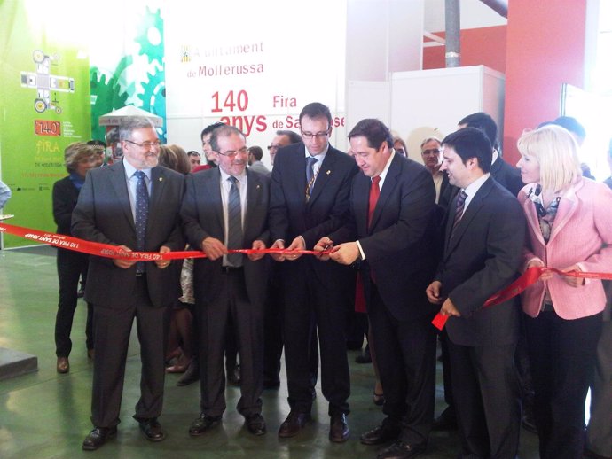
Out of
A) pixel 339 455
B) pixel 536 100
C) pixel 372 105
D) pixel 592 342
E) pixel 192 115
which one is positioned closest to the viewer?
pixel 592 342

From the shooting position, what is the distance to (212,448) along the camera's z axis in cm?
347

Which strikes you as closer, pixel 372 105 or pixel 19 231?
pixel 19 231

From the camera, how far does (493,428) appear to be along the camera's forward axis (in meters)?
2.97

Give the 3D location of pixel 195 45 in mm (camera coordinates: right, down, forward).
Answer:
(-1865, -3108, 10500)

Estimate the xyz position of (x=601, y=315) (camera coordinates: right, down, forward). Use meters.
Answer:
(1.37, 0.40, 2.88)

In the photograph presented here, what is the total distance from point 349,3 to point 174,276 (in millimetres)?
6181

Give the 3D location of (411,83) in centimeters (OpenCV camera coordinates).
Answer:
(124, -170, 726)

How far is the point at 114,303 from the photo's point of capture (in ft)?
11.2

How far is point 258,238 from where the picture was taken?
366cm

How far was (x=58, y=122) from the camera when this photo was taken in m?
11.8

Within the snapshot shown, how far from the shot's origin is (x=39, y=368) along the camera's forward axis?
4.92 metres

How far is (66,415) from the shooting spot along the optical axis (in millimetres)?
3982

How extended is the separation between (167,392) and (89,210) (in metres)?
1.64

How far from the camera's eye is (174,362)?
16.4ft

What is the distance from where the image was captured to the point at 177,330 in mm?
4859

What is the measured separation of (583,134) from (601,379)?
5.65 feet

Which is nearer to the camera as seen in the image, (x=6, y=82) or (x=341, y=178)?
(x=341, y=178)

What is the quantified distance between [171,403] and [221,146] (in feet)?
6.00

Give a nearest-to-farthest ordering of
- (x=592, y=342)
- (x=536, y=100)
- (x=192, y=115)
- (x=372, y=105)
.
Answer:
(x=592, y=342)
(x=536, y=100)
(x=372, y=105)
(x=192, y=115)

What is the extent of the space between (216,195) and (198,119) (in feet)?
24.6

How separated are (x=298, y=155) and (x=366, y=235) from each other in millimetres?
657

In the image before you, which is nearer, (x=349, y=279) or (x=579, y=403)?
(x=579, y=403)
